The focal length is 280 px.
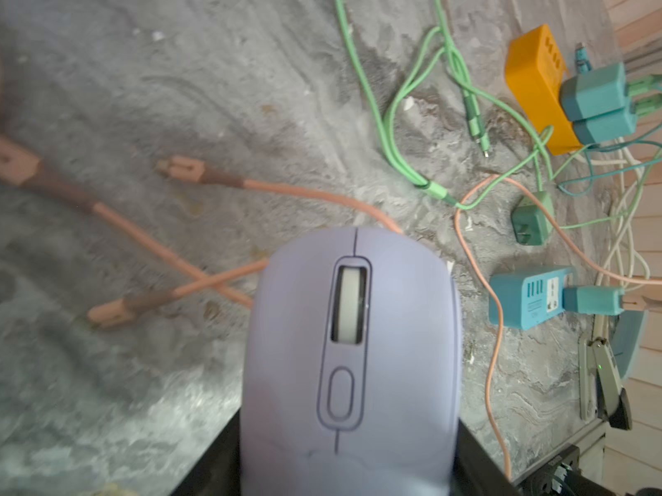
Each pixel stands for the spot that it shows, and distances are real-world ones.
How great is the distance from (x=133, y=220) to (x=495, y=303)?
291 mm

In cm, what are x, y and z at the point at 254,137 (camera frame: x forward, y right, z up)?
(14.5, -3.9, 5.3)

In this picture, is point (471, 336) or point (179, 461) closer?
point (179, 461)

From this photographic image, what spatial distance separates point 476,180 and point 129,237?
0.266m

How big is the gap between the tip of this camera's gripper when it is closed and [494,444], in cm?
30.1

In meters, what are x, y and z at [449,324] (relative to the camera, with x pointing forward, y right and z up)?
(0.065, 0.028, -0.017)

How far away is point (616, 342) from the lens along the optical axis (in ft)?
1.498

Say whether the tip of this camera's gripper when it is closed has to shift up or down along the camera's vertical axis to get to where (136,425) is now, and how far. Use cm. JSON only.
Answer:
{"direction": "down", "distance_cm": 1.8}

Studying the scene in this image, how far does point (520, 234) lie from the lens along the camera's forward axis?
0.294 m

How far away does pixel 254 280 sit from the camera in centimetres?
14.6

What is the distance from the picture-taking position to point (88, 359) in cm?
11.1

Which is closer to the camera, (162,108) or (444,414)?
(444,414)

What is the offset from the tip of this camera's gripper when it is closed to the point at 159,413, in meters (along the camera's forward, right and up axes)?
(0.029, -0.079, -0.015)

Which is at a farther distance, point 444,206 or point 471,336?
point 471,336

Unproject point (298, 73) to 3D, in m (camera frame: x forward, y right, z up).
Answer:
(0.157, -0.018, 0.091)

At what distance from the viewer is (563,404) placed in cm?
40.7

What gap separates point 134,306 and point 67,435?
0.159 ft

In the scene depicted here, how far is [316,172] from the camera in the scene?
16.4 centimetres

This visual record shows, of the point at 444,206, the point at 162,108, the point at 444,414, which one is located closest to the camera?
the point at 444,414

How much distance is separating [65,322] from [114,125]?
0.073 m

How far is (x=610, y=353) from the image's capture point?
422 mm

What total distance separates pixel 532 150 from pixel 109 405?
16.44 inches

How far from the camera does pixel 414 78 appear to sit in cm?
20.8

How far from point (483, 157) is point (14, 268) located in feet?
1.034

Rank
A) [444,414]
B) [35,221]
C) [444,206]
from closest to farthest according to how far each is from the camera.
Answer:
[444,414] → [35,221] → [444,206]

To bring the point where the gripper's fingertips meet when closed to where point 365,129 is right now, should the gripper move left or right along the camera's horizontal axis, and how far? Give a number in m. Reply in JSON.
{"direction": "right", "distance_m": 0.019}

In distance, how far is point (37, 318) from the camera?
0.103 meters
